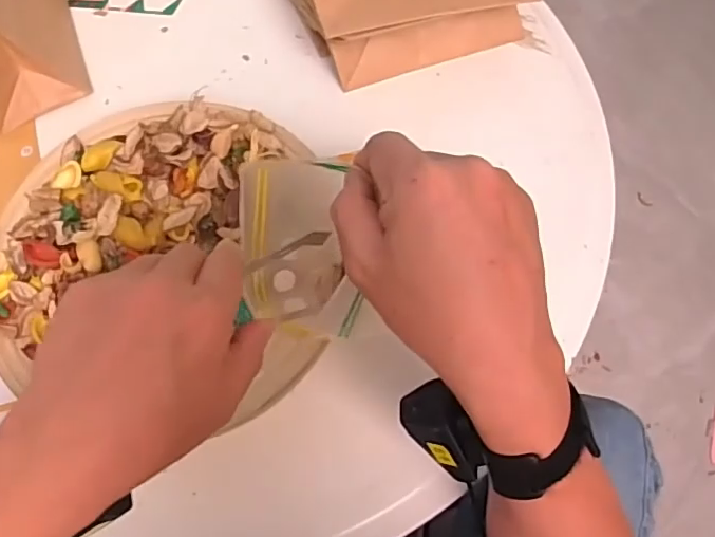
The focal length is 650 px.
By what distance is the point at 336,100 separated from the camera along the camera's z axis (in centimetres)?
59.4

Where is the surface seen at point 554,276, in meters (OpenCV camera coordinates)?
(0.165, 0.004, 0.522)

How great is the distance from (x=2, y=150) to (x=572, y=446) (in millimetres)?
580

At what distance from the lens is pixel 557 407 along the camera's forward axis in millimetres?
304

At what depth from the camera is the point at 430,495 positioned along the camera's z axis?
444 millimetres

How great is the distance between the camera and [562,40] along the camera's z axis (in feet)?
2.06

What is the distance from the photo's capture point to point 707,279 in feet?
3.98

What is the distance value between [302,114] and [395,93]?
90 mm

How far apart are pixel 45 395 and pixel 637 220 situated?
1244mm

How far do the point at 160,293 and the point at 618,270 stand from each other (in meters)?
1.11

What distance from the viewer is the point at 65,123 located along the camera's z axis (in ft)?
1.95

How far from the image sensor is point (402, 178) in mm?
282

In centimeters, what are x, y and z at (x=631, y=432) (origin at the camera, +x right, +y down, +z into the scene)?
(23.3, 12.3, 48.9)

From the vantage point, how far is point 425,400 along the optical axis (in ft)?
1.14

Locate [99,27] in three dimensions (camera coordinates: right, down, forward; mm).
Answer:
(-274, -280, 657)

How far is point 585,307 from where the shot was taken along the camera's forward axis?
1.678 ft
